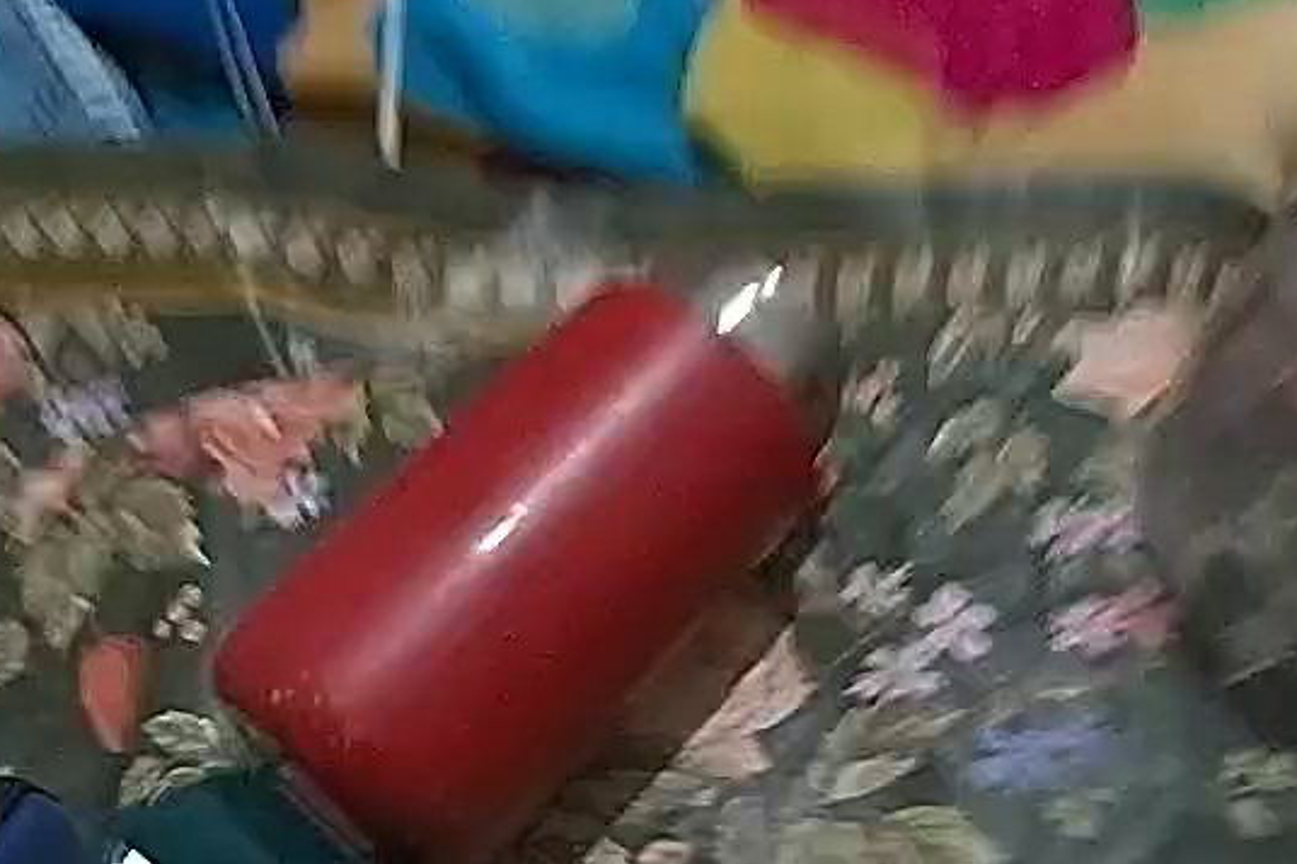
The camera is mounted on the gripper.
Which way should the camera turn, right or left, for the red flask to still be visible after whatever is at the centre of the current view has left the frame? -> left
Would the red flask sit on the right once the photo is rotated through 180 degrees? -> yes
